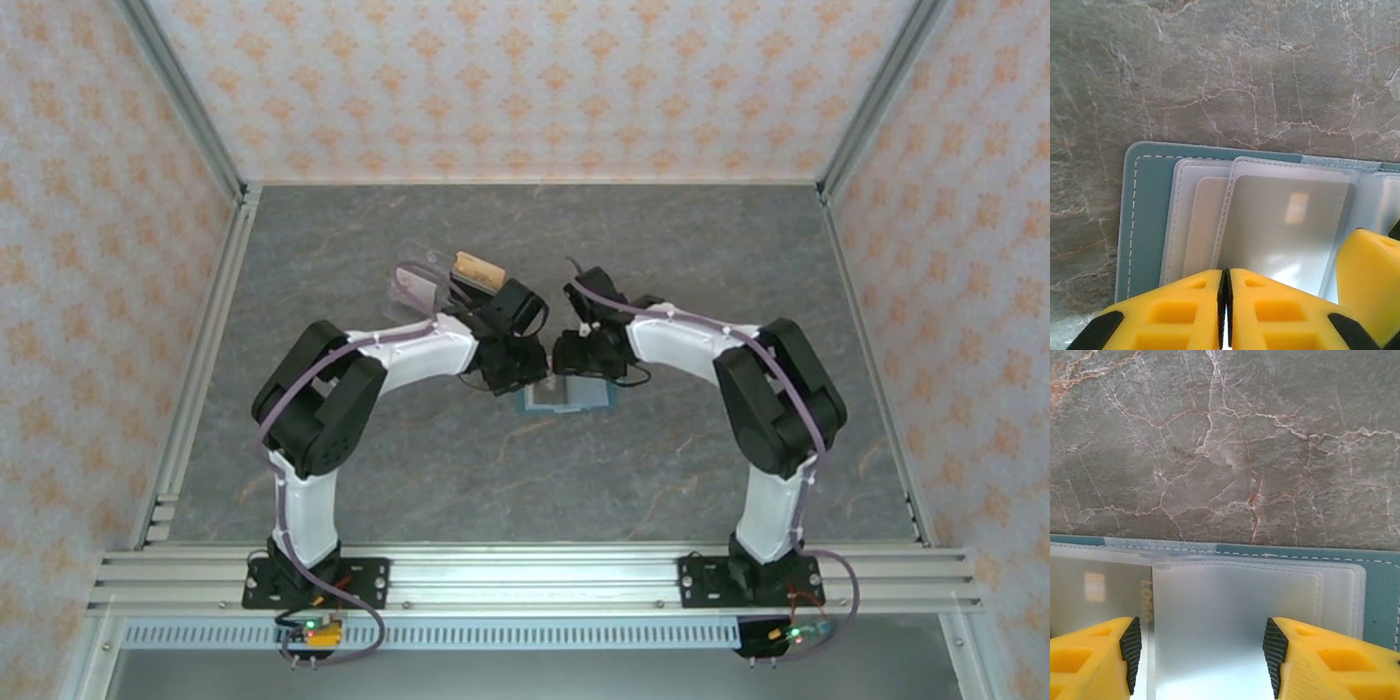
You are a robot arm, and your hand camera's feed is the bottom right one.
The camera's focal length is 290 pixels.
Query: If I want the fingers aimed exactly at the card holder at <1386, 591>, how do I shift them without going forward (centimetres)?
Result: right by 5.4; up by 1.8
Query: Tell me whether the jaws would still fall short of the pale card at <1076, 591> once pushed 5 cm along their axis.
Result: No.
Query: Left/right offset of the pale card at <1076, 591> with respect to the end effector (centimetres)?
Result: left by 5.1
